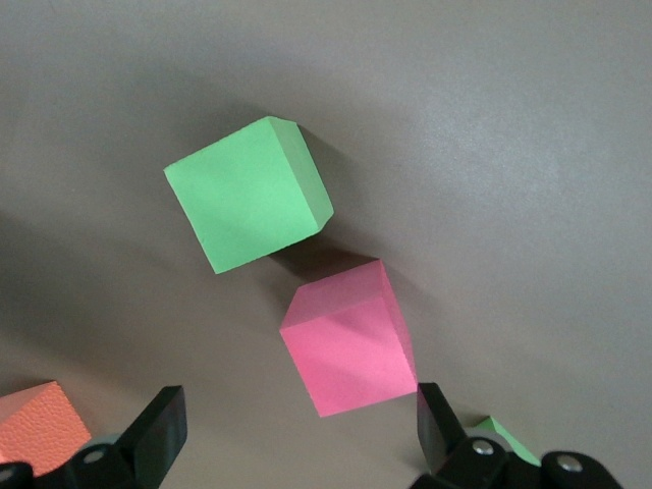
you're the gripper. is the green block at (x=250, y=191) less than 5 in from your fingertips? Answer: yes
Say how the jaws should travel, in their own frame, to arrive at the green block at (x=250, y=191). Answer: left: 1.0 in, up: 3.3 in, forward: 1.3 in
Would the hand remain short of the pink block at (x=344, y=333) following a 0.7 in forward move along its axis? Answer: yes
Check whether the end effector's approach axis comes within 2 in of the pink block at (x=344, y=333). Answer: yes
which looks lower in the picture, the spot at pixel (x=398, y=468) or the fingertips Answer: the spot at pixel (x=398, y=468)
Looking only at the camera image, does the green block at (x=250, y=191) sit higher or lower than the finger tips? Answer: higher
